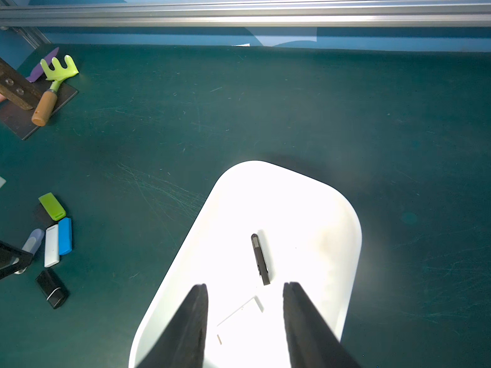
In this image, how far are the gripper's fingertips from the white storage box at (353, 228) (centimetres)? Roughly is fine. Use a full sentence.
The white storage box lies roughly 17 centimetres from the fingertips.
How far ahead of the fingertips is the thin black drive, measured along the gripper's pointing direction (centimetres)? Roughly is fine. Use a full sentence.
Along the tool axis, the thin black drive sits beyond the tool tip by 13 centimetres.
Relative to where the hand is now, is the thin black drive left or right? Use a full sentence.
The lateral correction needed for the thin black drive is to the right.
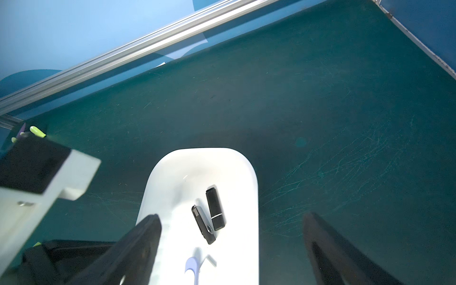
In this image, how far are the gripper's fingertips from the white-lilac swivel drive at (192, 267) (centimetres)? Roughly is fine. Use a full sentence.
The white-lilac swivel drive at (192, 267) lies roughly 19 centimetres from the fingertips.
